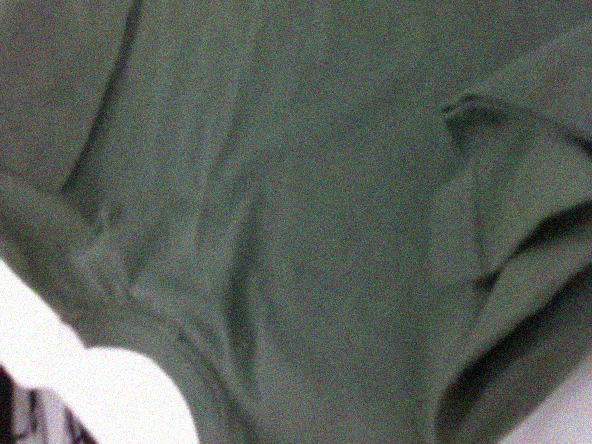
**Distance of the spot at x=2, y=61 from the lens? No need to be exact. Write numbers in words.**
fifty centimetres

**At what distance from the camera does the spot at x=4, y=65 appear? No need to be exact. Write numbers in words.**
fifty centimetres

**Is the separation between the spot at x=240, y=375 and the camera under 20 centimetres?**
no

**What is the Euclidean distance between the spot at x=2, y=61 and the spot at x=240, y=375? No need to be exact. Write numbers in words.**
thirty-eight centimetres

